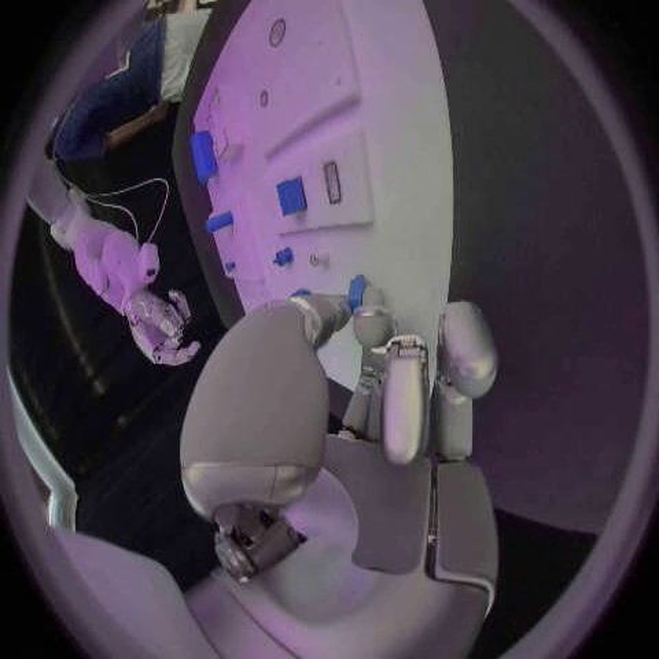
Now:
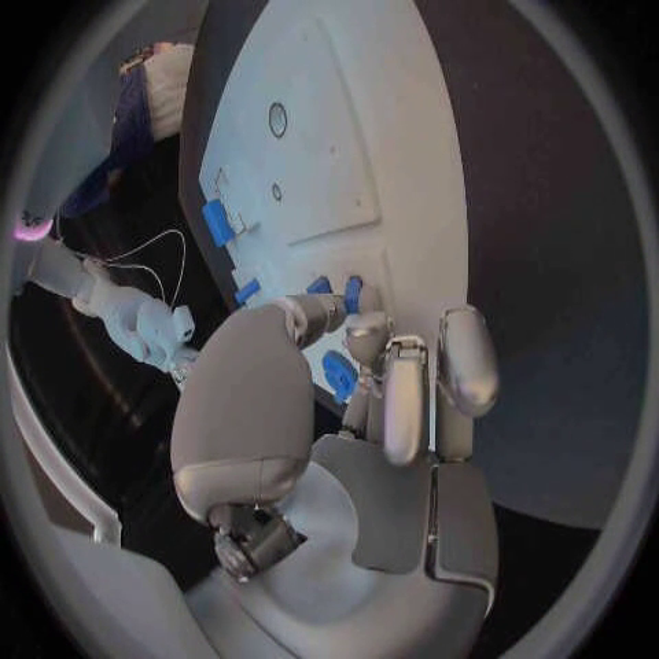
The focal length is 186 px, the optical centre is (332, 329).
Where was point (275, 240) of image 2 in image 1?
[255, 158]
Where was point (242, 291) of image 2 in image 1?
[212, 220]
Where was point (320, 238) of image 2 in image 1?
[299, 138]
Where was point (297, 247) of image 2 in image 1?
[275, 158]
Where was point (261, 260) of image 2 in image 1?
[239, 188]
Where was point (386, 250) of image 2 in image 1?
[365, 131]
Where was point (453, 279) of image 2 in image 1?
[439, 152]
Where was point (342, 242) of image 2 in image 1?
[320, 135]
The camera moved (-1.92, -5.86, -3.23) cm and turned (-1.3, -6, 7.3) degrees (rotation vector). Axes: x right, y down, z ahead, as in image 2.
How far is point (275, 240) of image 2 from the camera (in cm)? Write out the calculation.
In image 1: (255, 158)
Lens distortion: too large to triangulate
Depth ~ 19.3 cm
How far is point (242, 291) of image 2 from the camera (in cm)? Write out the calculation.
In image 1: (212, 220)
Lens distortion: too large to triangulate
Depth ~ 24.9 cm
